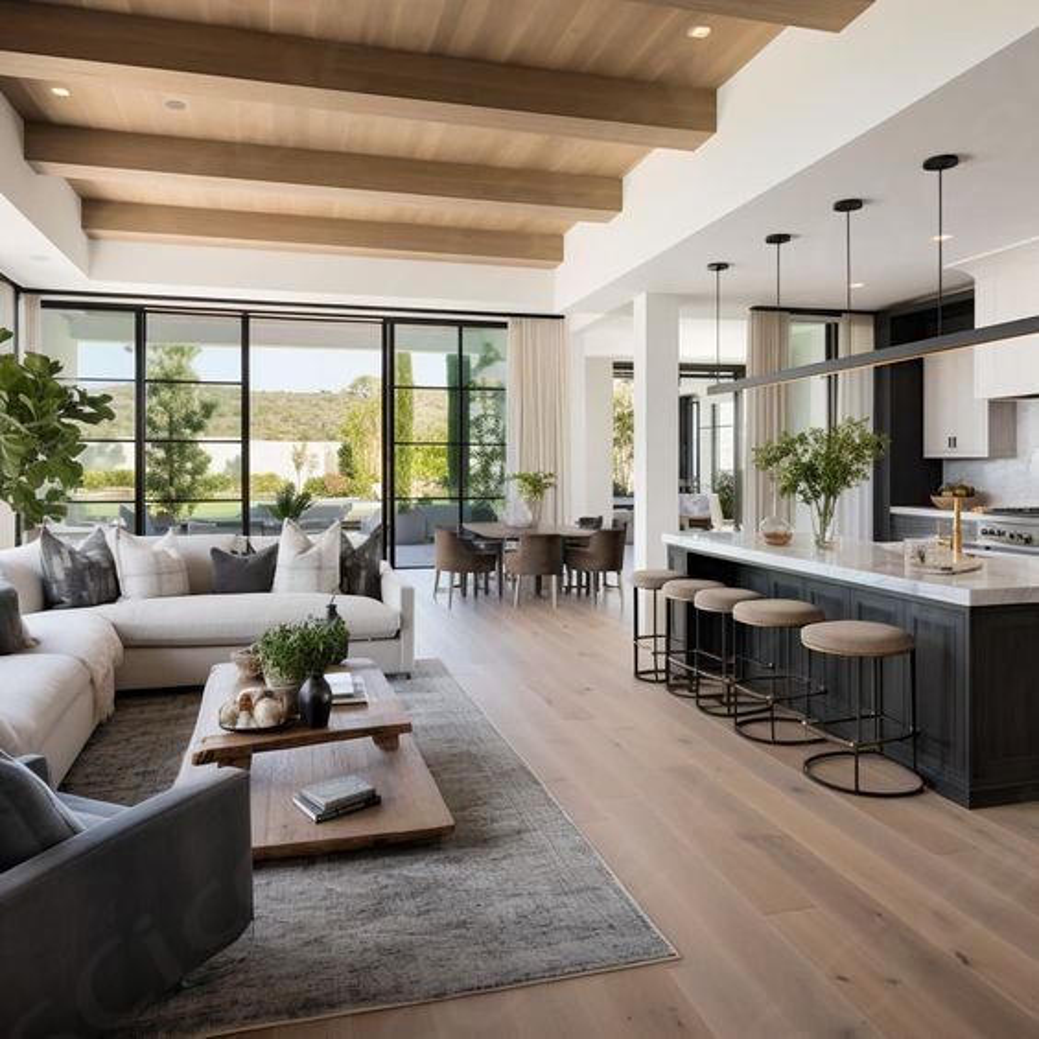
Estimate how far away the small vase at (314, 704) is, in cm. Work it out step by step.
Endpoints: (314, 673), (314, 729)
Real span ≈ 21.2 cm
Apparent span = 729 - 673 = 56 px
Focal length ≈ 910 px
Depth = focal length × real span / apparent span = 910 × 21.2 / 56 = 344.5 cm
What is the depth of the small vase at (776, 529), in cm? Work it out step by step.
Endpoints: (759, 531), (792, 531)
Real span ≈ 19.5 cm
Apparent span = 792 - 759 = 33 px
Depth = focal length × real span / apparent span = 910 × 19.5 / 33 = 537.7 cm
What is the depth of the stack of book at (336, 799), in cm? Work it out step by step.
Endpoints: (298, 808), (374, 786)
Real span ≈ 27.7 cm
Apparent span = √((374 - 298)² + (808 - 786)²) = 79 px
Depth = focal length × real span / apparent span = 910 × 27.7 / 79 = 319.1 cm
